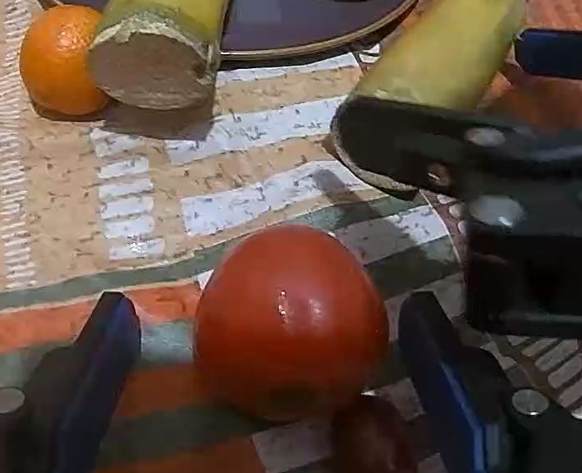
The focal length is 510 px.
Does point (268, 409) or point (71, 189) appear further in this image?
point (71, 189)

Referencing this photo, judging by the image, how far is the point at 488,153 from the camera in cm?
8.3

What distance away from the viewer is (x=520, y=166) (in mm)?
79

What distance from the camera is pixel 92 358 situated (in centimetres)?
8.5

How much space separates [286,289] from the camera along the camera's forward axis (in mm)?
101

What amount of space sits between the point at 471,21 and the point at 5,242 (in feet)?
0.540

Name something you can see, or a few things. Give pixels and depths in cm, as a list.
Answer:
- large red tomato (293,321): 9.9 cm
- small dark fruit (373,447): 10.9 cm

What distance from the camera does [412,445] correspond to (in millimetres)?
115

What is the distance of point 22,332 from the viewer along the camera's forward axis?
0.123 meters

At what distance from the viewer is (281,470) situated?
0.381ft

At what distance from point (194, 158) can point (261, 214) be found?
0.091 feet

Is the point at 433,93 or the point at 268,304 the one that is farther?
the point at 433,93

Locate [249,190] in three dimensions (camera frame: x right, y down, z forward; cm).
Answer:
(-1.2, -1.4, 14.9)

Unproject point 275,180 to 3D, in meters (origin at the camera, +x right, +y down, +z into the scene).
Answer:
(-0.005, -0.017, 0.151)

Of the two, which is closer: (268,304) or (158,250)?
(268,304)

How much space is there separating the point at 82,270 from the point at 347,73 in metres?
0.110

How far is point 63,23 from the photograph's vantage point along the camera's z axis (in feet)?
0.435
